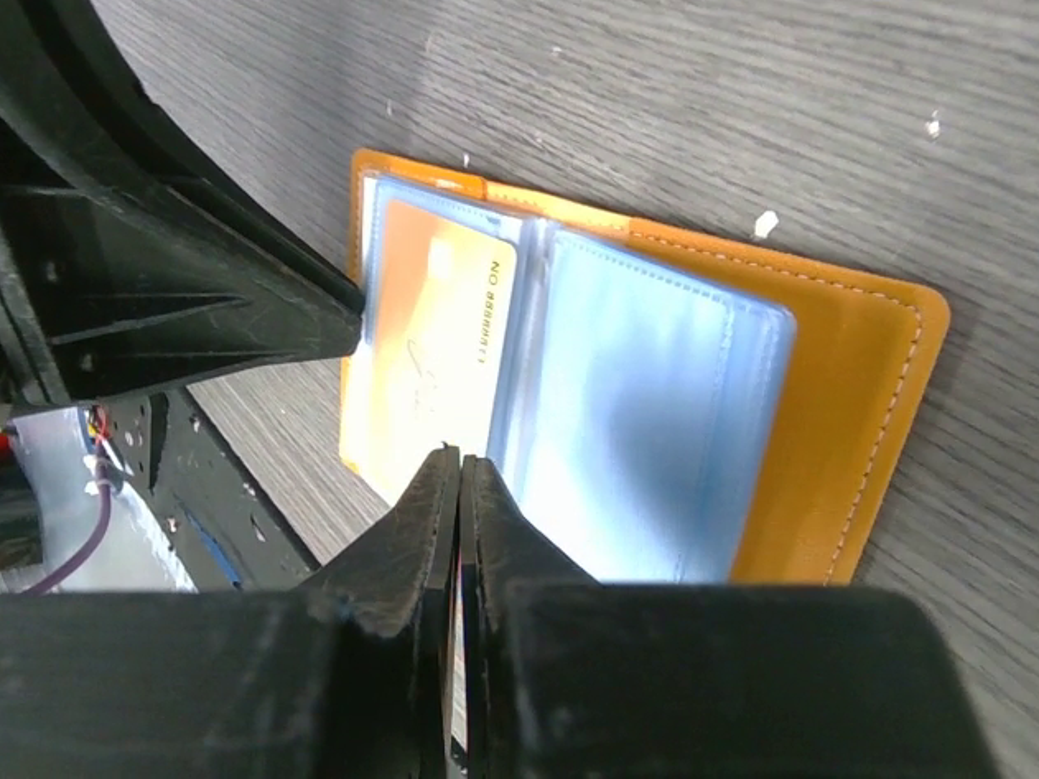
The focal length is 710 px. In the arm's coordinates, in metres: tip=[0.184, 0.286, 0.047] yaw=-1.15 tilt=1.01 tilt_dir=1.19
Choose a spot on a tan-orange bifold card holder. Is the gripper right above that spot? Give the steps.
Tan-orange bifold card holder: pixel (871, 318)
Spot straight below the gripper: (543, 441)
Gap right in the image ≈ 0.065 m
Gap up in the image ≈ 0.035 m
Image right, in the arm's axes = (cos(yaw), sin(yaw)) = (cos(-1.15), sin(-1.15)) = (0.408, -0.913)
Image up, in the arm's axes = (-sin(yaw), cos(yaw)) = (0.913, 0.408)
Move = gap right · image right + gap up · image up = 0.065 · (0.408, -0.913) + 0.035 · (0.913, 0.408) = (0.058, -0.045) m
Goal = tip + move = (0.184, 0.286) + (0.058, -0.045) = (0.242, 0.241) m
Distance to move = √(0.058² + (-0.045)²) = 0.073 m
Lined up (within 0.02 m)? 0.073 ≥ 0.02, so no
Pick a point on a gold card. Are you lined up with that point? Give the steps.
Gold card: pixel (440, 300)
Spot straight below the gripper: (543, 441)
Gap right in the image ≈ -0.033 m
Gap up in the image ≈ 0.030 m
Image right, in the arm's axes = (cos(yaw), sin(yaw)) = (cos(-1.15), sin(-1.15)) = (0.408, -0.913)
Image up, in the arm's axes = (-sin(yaw), cos(yaw)) = (0.913, 0.408)
Move = gap right · image right + gap up · image up = -0.033 · (0.408, -0.913) + 0.030 · (0.913, 0.408) = (0.014, 0.042) m
Goal = tip + move = (0.184, 0.286) + (0.014, 0.042) = (0.198, 0.328) m
Distance to move = √(0.014² + 0.042²) = 0.044 m
Lined up (within 0.02 m)? 0.044 ≥ 0.02, so no
